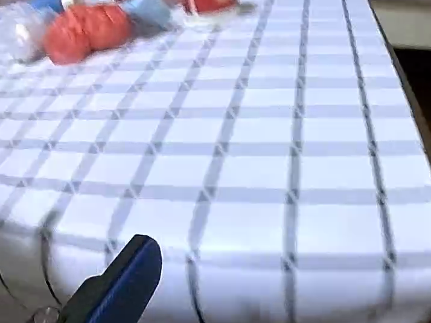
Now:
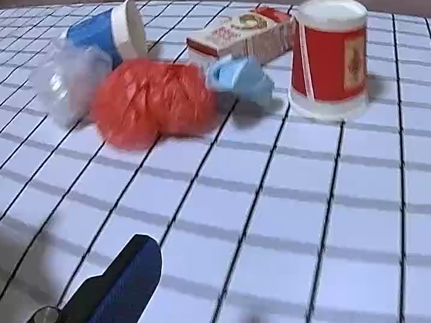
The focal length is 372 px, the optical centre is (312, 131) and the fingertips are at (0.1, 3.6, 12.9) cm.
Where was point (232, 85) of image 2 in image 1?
[135, 6]
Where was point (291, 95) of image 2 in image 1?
[184, 18]
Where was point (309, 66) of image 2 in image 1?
out of view
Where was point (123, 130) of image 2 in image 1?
[66, 52]
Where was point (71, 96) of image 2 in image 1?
[31, 38]
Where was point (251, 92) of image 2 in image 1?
[152, 13]
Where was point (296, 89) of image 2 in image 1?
[185, 12]
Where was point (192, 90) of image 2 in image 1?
[113, 18]
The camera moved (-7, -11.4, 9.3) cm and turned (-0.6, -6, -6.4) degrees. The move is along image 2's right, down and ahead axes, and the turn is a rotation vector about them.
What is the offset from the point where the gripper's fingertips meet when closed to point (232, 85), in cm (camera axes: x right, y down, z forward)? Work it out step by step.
Same point in image 1: (135, 6)
Lens distortion: too large to triangulate
Depth: about 25.3 cm
Right of the camera = (x - centre x) * depth / focal length = (232 - 312) * 25.3 / 372 = -5.4 cm
Down from the camera = (y - centre y) * depth / focal length = (85 - 131) * 25.3 / 372 = -3.1 cm
Offset = (right, down, depth) - fingertips = (-5.4, -3.1, 25.3) - (0.1, 3.6, 12.9) = (-5.5, -6.7, 12.4) cm
Between the fingers? no
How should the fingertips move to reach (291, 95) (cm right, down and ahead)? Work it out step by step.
Same point in image 1: (184, 18)
Lens distortion: too large to triangulate
Depth: about 30.5 cm
Right of the camera = (x - centre x) * depth / focal length = (291 - 312) * 30.5 / 372 = -1.7 cm
Down from the camera = (y - centre y) * depth / focal length = (95 - 131) * 30.5 / 372 = -3.0 cm
Offset = (right, down, depth) - fingertips = (-1.7, -3.0, 30.5) - (0.1, 3.6, 12.9) = (-1.8, -6.6, 17.6) cm
Between the fingers? no
